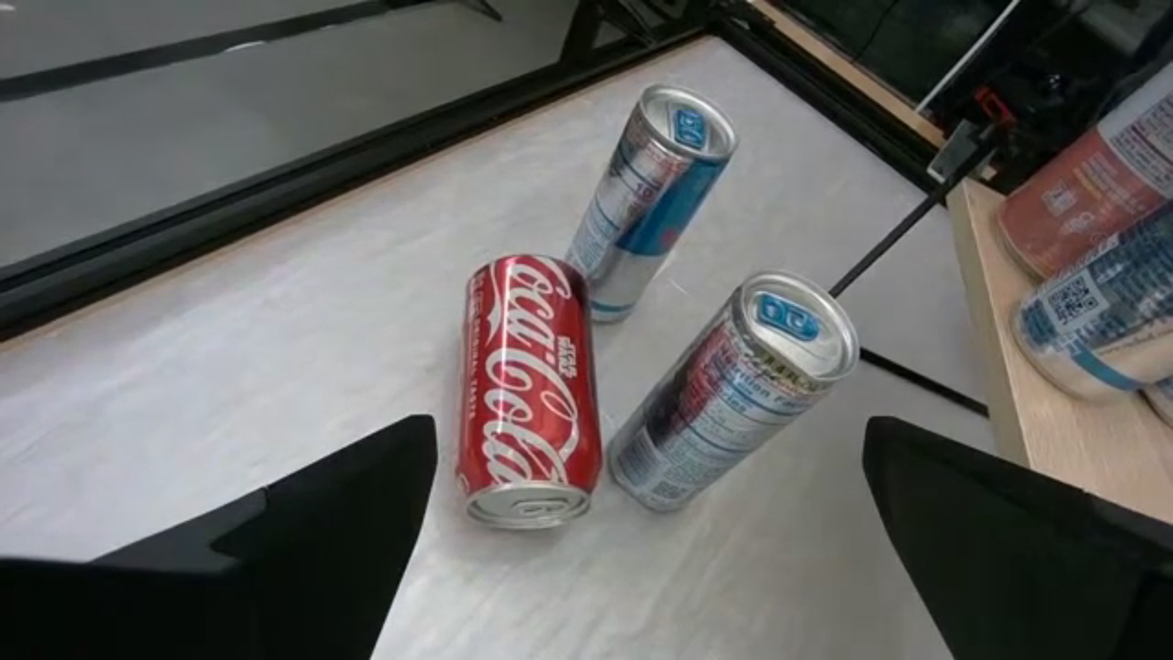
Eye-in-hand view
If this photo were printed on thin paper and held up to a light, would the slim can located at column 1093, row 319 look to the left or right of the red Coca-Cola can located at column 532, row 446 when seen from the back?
Left.
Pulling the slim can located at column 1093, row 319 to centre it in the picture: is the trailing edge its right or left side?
Right.
